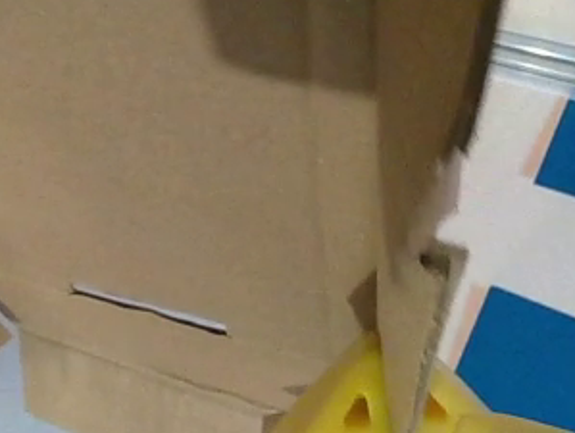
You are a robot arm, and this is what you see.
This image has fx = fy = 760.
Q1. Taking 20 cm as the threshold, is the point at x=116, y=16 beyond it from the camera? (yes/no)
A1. No.

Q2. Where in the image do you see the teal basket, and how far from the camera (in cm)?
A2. Not in the image.

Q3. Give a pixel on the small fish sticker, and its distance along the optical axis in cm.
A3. Small fish sticker not visible.

